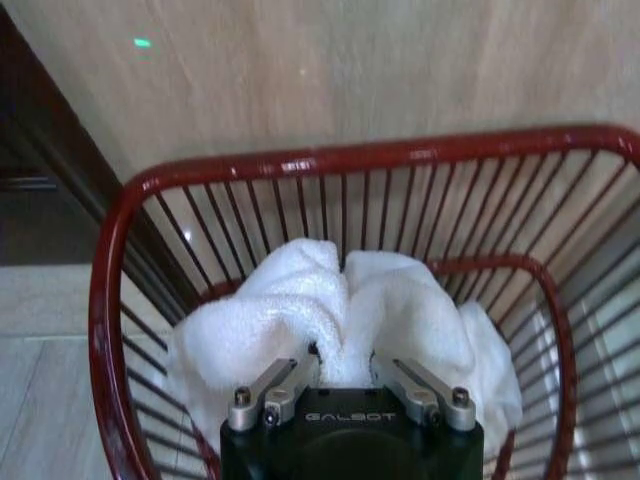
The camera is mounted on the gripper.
As the crow flies, the surface at x=111, y=338 to the hamper at x=108, y=300 is 2.0 cm.
The surface at x=304, y=140 and the surface at x=240, y=137 sit about 5.2 cm from each other.
The surface at x=39, y=346 sits deeper in the scene than the surface at x=304, y=140, by 52.5 cm.
As the crow flies, the surface at x=3, y=348 to the surface at x=315, y=136 is 97.6 cm.
The hamper at x=108, y=300 is at a depth of 22.1 cm.
